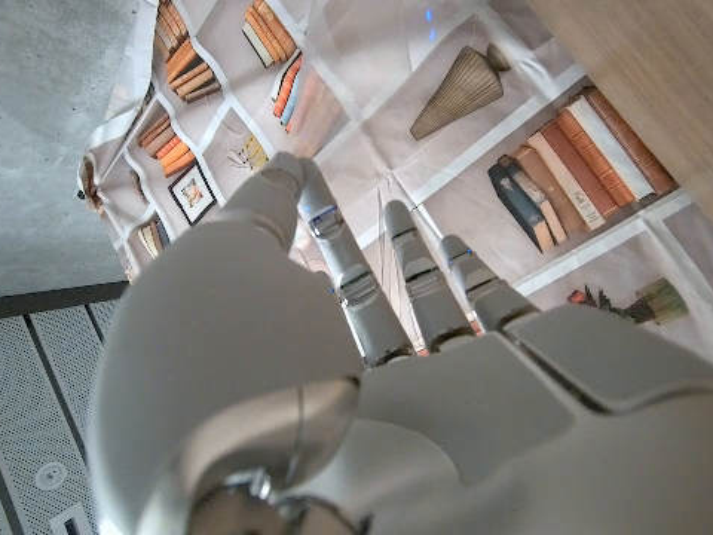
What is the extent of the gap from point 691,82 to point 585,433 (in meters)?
0.347

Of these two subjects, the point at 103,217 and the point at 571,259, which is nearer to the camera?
the point at 571,259

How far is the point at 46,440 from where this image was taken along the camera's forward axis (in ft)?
3.286

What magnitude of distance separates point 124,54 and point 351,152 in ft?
1.877

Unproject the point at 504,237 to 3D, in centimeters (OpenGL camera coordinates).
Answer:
(19.1, 3.6, -44.4)

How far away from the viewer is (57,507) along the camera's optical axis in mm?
936

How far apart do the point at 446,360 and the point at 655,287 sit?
448 mm

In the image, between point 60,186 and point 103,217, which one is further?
point 60,186

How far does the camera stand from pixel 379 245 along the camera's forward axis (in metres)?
0.511

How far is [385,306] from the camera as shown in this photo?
0.126m

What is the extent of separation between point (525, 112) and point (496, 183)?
0.275 ft

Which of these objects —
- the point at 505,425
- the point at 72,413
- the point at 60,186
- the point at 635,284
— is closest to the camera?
the point at 505,425

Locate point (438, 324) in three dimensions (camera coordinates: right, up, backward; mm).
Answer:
(29, -19, -118)

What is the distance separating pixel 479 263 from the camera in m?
0.156

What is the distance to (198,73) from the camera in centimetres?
65.7

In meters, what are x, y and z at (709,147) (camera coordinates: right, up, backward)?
(0.295, 0.092, -0.298)

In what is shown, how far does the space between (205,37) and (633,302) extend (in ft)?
2.618

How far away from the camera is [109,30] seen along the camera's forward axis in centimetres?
68.7

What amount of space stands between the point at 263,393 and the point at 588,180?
0.473 m

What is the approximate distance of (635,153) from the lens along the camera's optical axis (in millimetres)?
391

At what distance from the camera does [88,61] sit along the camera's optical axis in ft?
2.328

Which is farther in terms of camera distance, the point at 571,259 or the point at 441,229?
the point at 441,229

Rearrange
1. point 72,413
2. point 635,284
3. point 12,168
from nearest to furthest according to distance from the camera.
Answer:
point 635,284
point 12,168
point 72,413
